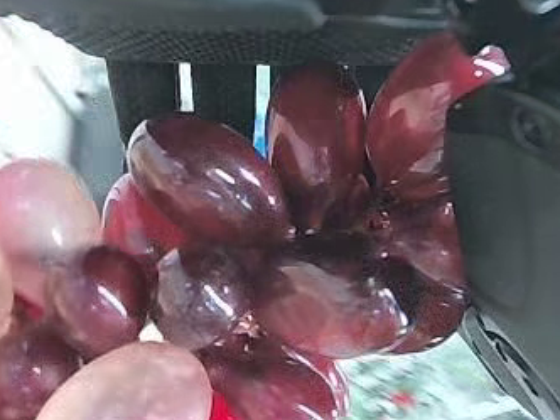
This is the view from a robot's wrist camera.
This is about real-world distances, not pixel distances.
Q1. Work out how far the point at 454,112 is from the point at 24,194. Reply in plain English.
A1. 2.6 in or so.

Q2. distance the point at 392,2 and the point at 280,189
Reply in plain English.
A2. It comes to 1.4 in.

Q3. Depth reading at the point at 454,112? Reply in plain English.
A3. I'd say 2.8 in.

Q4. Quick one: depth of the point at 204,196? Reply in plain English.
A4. Close to 3.3 in.

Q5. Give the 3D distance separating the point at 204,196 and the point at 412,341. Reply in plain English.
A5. Roughly 1.9 in.

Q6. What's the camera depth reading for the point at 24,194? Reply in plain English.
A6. Roughly 3.2 in.

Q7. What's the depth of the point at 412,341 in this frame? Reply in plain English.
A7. Estimated at 3.8 in.

